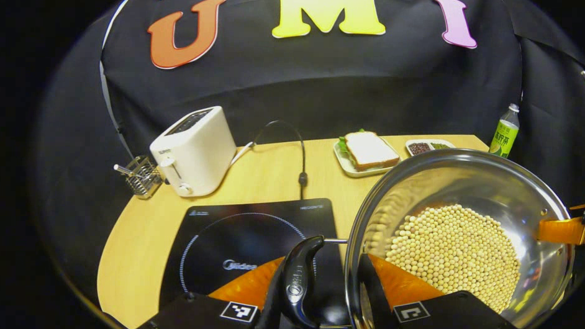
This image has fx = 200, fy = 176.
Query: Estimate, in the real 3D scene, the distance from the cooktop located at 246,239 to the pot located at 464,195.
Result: ~29.0 cm
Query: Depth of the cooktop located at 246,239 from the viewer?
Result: ~25.0 cm
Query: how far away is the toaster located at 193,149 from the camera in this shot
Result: ~35.9 cm
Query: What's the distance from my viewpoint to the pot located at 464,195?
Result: ~16.6 cm
